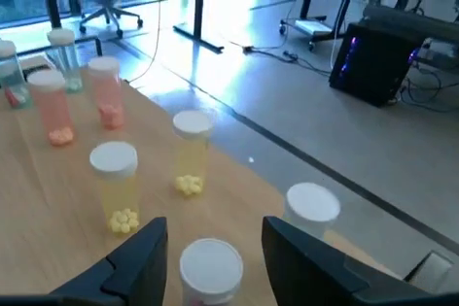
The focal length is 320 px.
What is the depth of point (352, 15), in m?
3.19
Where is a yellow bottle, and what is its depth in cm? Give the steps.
Position in the image: (191, 120)
Opposite edges: (176, 153), (207, 153)
Size in pixels = 207 - 176 = 31 px
Physical size: about 2.1 cm
Distance = focal length * physical size / size in pixels = 320 * 2.1 / 31 = 21.7 cm
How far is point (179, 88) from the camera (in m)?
2.51
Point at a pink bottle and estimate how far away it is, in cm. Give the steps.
Position in the image: (46, 81)
Opposite edges: (43, 70), (64, 145)
Size in pixels = sqrt((64 - 43)^2 + (145 - 70)^2) = 78 px
Physical size: about 6.4 cm
Distance = focal length * physical size / size in pixels = 320 * 6.4 / 78 = 26.3 cm
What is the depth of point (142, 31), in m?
3.38
